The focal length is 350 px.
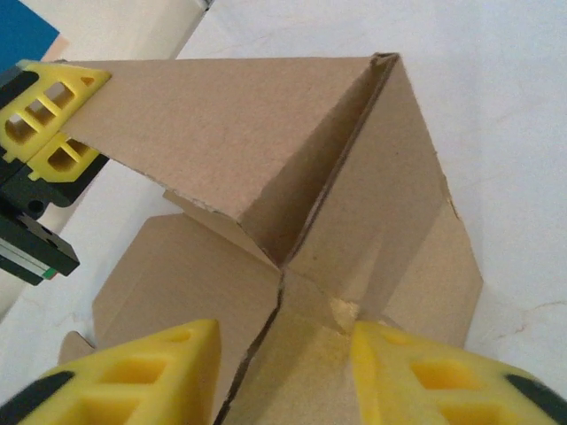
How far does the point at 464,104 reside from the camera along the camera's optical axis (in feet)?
0.78

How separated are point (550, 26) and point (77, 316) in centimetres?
50.4

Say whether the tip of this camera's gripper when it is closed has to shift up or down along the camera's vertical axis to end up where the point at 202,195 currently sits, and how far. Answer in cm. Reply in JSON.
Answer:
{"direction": "up", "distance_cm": 3.7}

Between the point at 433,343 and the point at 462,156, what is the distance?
0.585 feet

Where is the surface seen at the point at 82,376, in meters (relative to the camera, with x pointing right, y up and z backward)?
(-0.036, -0.030, -0.063)

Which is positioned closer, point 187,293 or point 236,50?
point 187,293

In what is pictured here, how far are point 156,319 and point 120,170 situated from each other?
26.7 centimetres

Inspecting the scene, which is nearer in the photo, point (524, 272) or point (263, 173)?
point (263, 173)

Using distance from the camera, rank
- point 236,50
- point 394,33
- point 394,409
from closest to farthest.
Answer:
point 394,409 < point 394,33 < point 236,50

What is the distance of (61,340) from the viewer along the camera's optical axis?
39.3 centimetres

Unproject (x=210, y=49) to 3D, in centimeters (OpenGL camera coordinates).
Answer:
(-10.3, 23.6, -50.0)

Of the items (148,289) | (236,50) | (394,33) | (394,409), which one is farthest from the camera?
(236,50)

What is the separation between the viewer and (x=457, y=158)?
0.22m

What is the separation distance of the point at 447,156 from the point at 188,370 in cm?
21.4

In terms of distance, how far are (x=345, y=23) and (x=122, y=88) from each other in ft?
0.91

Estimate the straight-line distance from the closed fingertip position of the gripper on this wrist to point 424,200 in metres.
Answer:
0.06

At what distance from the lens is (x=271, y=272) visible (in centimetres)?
26.5

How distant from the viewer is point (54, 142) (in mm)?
154

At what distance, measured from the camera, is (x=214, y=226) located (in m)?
0.32

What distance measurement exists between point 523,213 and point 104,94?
22.1 centimetres

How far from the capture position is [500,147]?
0.21 m

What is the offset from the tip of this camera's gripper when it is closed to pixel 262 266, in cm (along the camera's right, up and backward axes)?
(-1.6, -0.9, -17.8)

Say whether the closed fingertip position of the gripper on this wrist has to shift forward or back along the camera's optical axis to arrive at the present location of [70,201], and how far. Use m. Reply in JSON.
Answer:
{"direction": "forward", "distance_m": 0.069}

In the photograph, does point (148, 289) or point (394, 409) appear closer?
point (394, 409)

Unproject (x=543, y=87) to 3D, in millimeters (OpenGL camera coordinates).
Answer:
(161, 77, -212)

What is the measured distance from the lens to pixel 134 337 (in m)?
0.32

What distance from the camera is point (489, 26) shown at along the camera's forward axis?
9.92 inches
